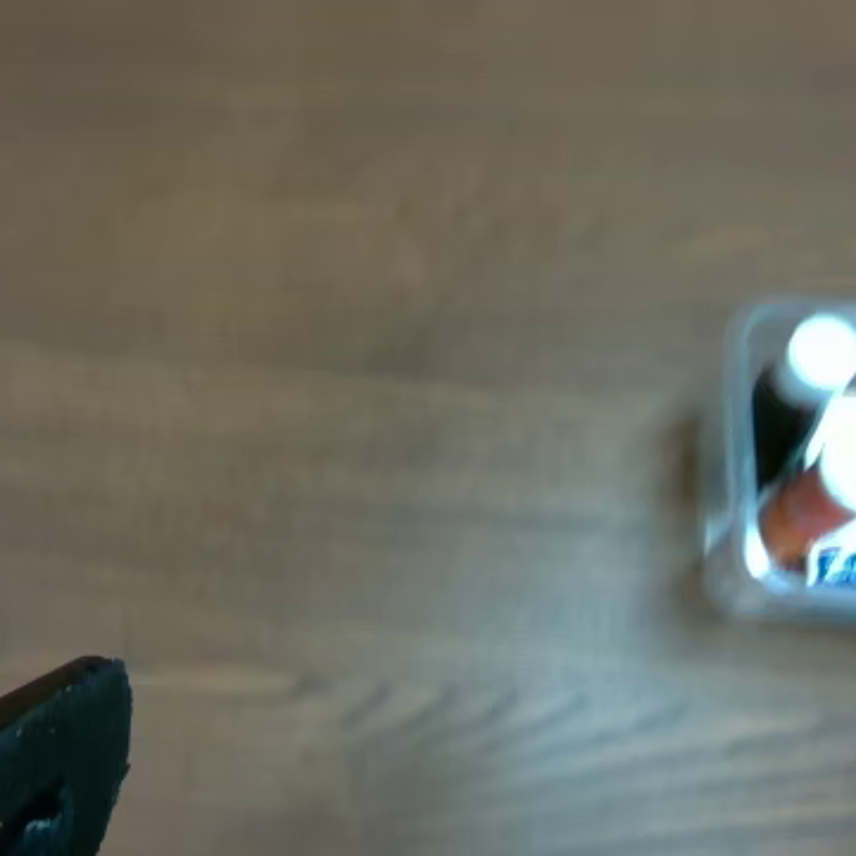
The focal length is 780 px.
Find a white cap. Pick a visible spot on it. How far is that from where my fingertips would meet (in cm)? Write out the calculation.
Where the fingertips would meet: at (488, 703), depth ≈ 9.5 cm
White cap: at (816, 367), depth ≈ 31.1 cm
Forward = object depth - fingertip depth = 31.1 - 9.5 = 21.6 cm
Right of the fingertips ≈ 13.0 cm
Down from the fingertips ≈ -5.9 cm
Straight-line distance = √(forward² + right² + down²) = √(21.6² + 13.0² + (-5.9)²) = 25.9 cm
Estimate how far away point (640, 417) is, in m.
0.426
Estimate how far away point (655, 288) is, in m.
0.458
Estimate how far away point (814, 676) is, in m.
0.375
